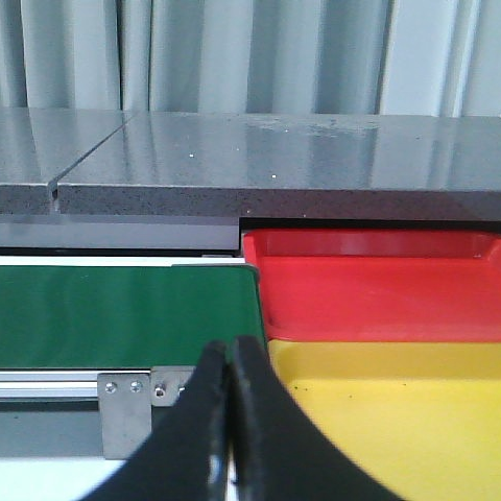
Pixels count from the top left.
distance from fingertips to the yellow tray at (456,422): 33 cm
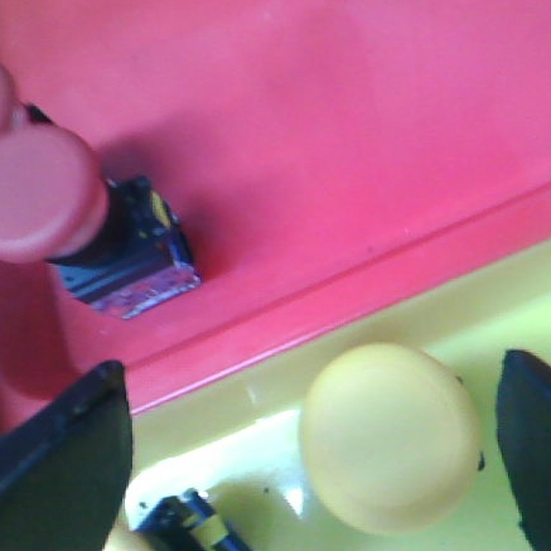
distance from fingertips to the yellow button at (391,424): 2 cm
